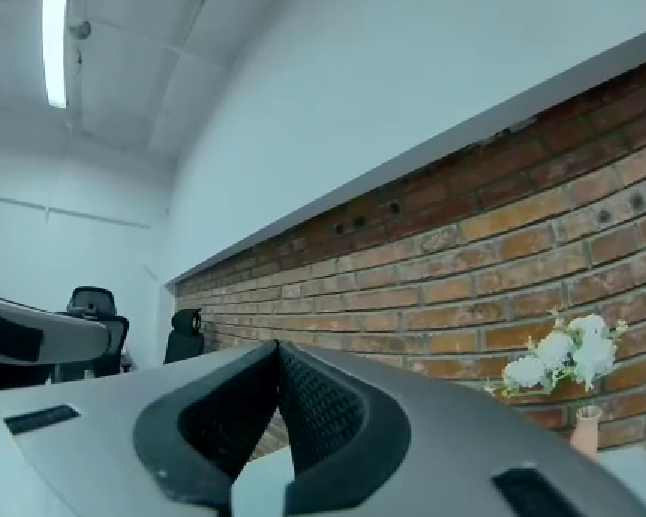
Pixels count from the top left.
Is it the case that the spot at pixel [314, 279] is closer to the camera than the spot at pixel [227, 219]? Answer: Yes.
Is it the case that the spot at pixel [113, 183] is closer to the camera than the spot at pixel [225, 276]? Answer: No.
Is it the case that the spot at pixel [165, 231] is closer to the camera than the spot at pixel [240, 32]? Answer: No.
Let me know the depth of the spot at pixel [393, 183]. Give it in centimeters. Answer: About 60.9 cm from the camera.
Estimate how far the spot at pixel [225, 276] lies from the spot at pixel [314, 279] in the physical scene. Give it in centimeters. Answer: Around 75.2 cm, point to point.
